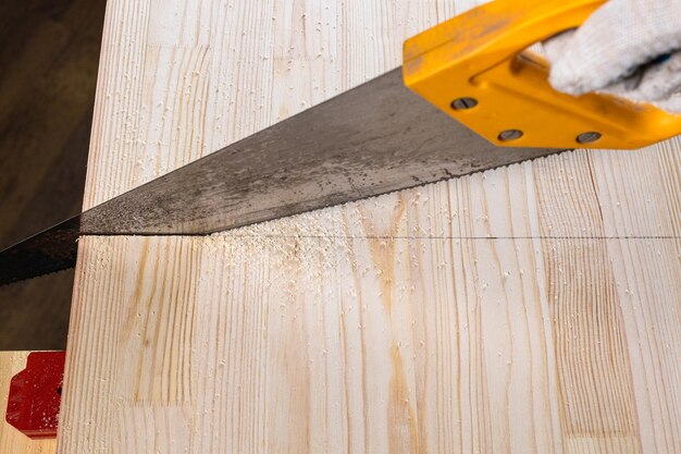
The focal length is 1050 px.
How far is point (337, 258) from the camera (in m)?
0.794
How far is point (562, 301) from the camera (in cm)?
78.2
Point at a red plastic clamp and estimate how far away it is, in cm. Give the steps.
Location: (37, 395)
Edges: (28, 436), (47, 352)
Size in the image = √((47 − 28)² + (436 − 352)²) = 86 px
Real size ≈ 7.0 cm
Distance from the camera = focal length × real size / size in the image = 1050 × 7.0 / 86 = 85.5 cm
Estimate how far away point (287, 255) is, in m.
0.796
